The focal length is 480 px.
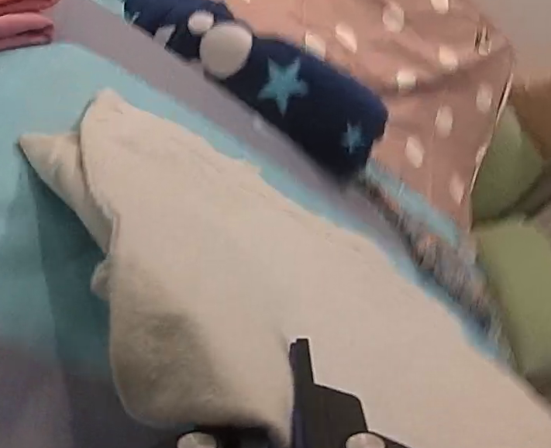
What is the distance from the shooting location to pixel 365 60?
1.08 m

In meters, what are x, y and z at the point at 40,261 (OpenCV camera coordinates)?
(-0.106, 0.017, 0.197)

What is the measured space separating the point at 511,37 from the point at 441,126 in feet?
1.73

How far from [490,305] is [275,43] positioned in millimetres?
476

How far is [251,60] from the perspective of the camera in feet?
1.68

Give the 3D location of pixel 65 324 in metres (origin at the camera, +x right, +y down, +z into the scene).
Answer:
(-0.089, 0.042, 0.185)

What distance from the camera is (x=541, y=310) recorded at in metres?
1.18

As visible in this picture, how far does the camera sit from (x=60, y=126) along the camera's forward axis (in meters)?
0.26

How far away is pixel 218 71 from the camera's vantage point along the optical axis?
0.52 metres

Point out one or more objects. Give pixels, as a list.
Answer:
- folded white cotton cloth [277, 282]

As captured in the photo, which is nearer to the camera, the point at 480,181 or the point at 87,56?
the point at 87,56

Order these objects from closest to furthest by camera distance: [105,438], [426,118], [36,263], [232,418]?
[232,418] → [105,438] → [36,263] → [426,118]

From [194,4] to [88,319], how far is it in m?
0.45

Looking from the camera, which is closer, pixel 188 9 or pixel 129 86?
pixel 129 86

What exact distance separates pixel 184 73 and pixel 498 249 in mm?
1258

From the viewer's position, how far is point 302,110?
0.51 metres

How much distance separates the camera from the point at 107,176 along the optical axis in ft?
0.62

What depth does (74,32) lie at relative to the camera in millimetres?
351
